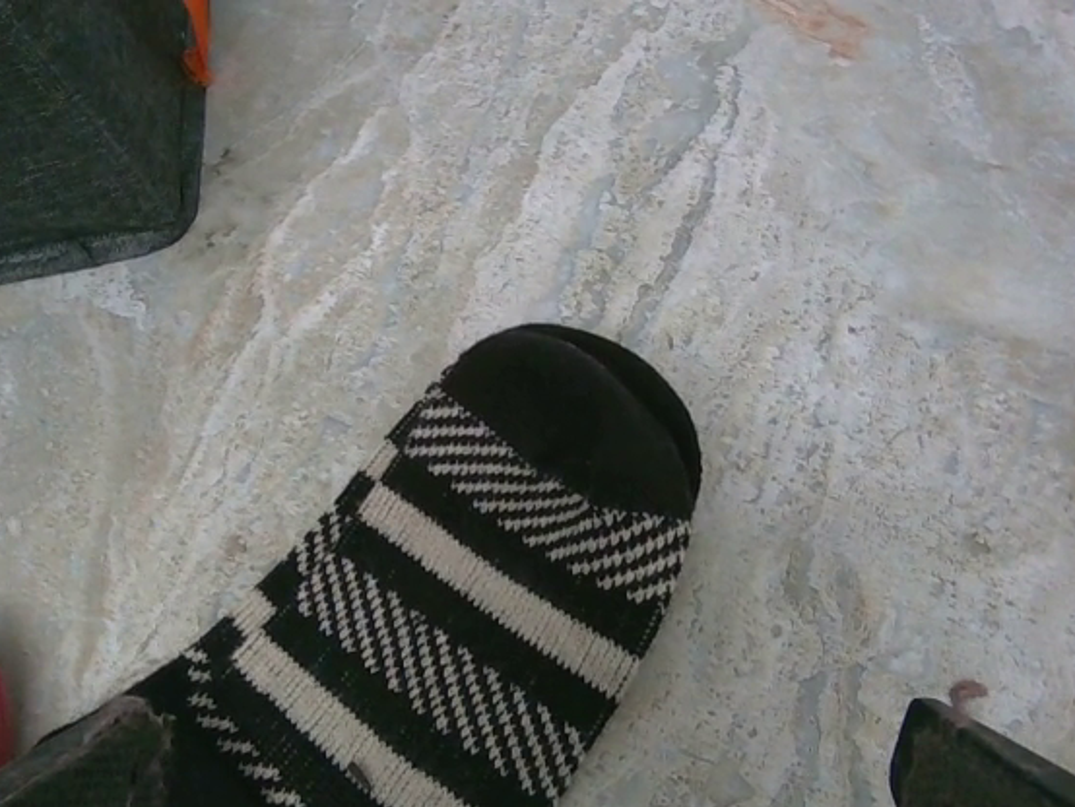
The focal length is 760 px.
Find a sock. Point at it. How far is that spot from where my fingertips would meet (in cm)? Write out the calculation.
Where the fingertips would meet: at (526, 744), depth ≈ 9.5 cm
Sock: at (396, 707), depth ≈ 17.2 cm
Forward = object depth - fingertip depth = 17.2 - 9.5 = 7.7 cm
Right of the fingertips ≈ -2.8 cm
Down from the fingertips ≈ 2.0 cm
Straight-line distance = sqrt(forward^2 + right^2 + down^2) = sqrt(7.7^2 + (-2.8)^2 + 2.0^2) = 8.4 cm
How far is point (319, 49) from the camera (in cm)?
27.5
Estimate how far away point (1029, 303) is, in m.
0.20
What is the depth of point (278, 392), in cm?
21.9
